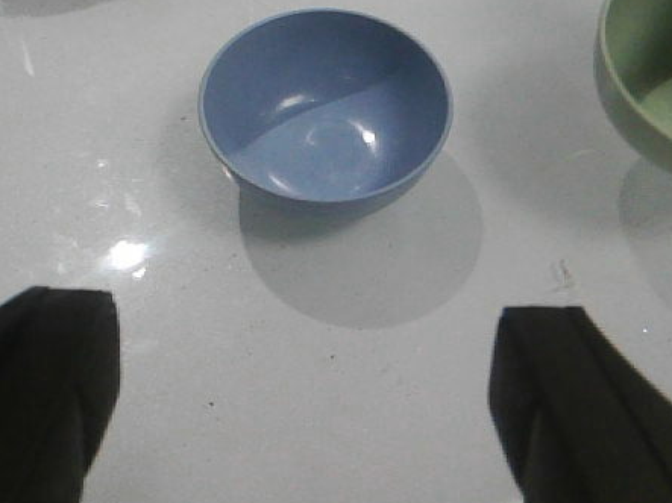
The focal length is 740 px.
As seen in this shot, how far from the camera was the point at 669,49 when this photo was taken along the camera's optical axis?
428mm

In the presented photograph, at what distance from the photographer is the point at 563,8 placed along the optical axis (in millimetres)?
505

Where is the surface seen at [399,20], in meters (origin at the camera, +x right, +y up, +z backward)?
(0.044, 0.158, -0.497)

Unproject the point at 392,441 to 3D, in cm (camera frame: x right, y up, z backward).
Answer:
(2.6, -8.8, -36.0)

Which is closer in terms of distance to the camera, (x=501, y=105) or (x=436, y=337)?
(x=436, y=337)

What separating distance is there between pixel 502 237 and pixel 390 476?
143mm

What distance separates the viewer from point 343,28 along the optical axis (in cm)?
42.8

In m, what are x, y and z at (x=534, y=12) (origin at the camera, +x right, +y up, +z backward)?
(0.136, 0.164, -0.503)

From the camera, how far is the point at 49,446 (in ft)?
0.271

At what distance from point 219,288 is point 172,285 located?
0.99 inches

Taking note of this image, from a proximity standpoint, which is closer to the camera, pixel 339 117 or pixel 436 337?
pixel 436 337

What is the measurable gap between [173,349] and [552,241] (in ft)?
0.691

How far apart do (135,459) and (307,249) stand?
135 mm

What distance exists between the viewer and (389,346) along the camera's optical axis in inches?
15.06

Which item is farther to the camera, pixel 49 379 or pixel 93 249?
pixel 93 249

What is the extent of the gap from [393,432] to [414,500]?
3.1 cm

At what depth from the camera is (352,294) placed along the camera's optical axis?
396mm

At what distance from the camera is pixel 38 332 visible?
0.098m

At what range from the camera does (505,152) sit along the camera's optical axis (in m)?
0.444

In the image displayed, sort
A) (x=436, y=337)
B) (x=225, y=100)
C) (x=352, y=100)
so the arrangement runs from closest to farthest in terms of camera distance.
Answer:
(x=436, y=337)
(x=225, y=100)
(x=352, y=100)

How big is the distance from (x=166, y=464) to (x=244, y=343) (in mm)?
67

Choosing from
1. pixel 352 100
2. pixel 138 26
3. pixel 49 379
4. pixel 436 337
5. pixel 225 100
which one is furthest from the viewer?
pixel 138 26

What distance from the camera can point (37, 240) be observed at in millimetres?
407
